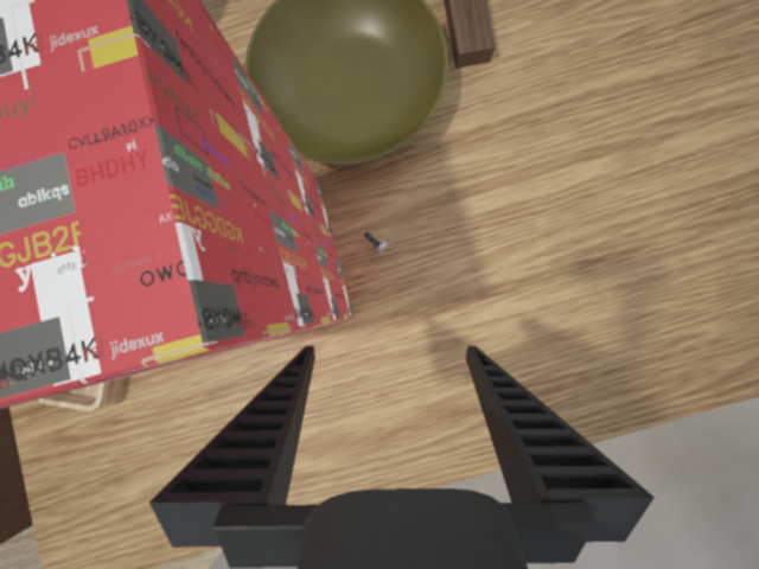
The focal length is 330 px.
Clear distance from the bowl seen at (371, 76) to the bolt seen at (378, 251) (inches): 2
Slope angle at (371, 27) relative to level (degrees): 32
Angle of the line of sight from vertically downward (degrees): 5
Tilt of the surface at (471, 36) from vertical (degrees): 90
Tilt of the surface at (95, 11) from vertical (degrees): 90
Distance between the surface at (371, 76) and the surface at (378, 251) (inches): 7
